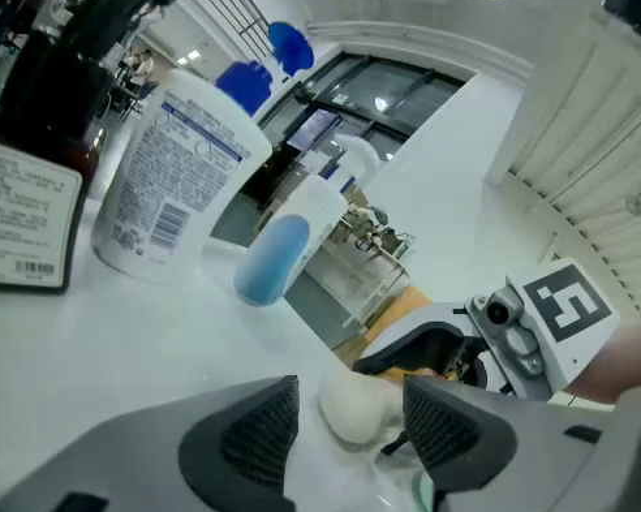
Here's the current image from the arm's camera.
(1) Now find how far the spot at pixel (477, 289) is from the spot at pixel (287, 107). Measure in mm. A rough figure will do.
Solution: 4531 mm
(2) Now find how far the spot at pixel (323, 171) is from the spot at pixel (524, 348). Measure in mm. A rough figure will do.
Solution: 3464 mm
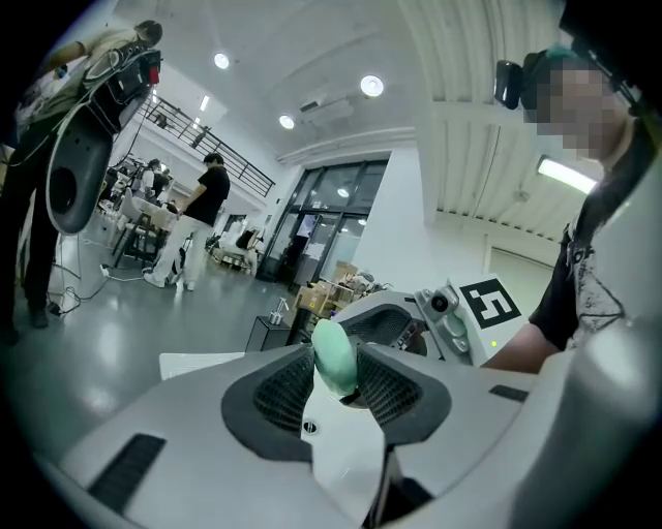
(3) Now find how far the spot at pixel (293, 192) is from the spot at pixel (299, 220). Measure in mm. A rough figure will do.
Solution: 1347 mm
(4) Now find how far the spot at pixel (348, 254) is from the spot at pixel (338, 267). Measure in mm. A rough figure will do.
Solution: 958 mm
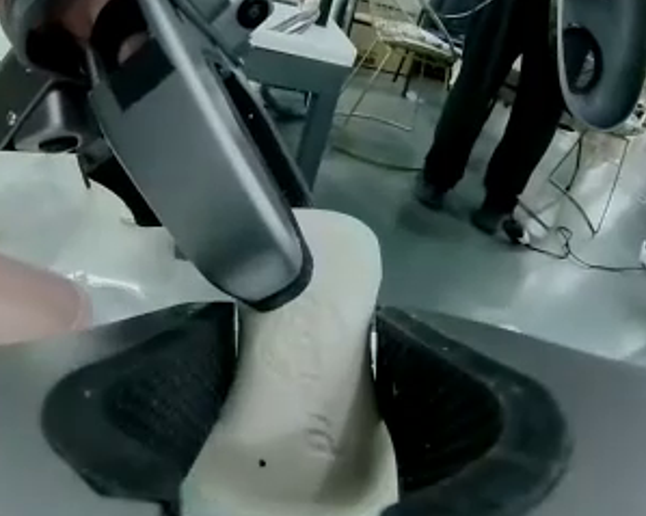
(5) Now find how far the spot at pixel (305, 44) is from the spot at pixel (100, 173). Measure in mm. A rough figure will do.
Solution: 637 mm
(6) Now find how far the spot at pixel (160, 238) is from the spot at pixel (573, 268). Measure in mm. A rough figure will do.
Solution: 1491 mm
